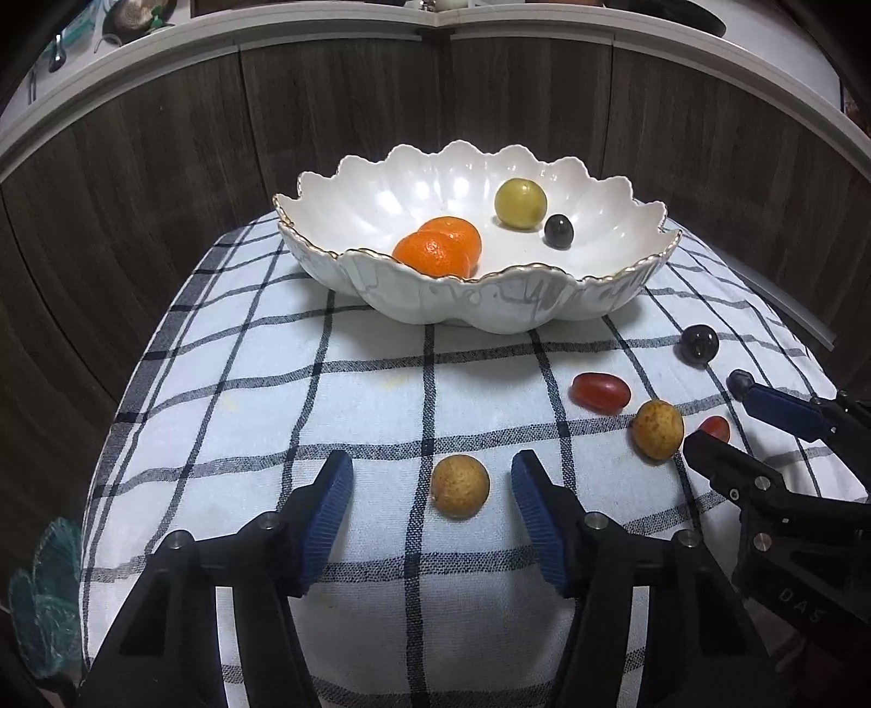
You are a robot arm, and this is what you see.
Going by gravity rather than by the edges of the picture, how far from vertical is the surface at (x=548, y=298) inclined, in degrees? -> around 21°
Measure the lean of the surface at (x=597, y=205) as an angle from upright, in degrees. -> around 32°
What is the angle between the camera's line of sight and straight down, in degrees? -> around 46°
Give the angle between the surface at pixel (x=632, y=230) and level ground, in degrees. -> around 60°
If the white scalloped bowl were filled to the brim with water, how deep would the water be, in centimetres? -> around 5.9 centimetres
